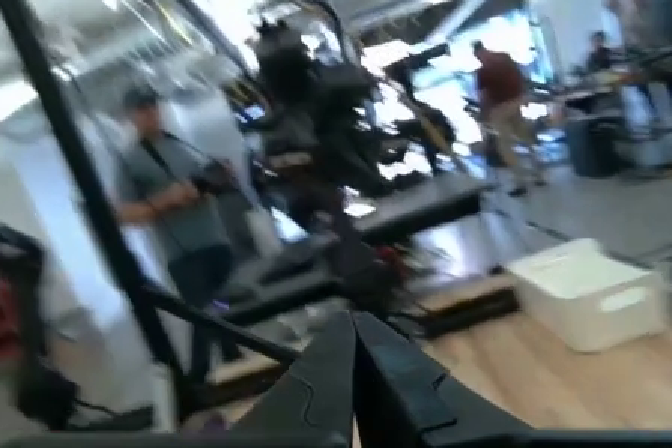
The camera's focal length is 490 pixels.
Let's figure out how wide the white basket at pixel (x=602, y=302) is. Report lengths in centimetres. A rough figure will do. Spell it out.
Eighteen centimetres.
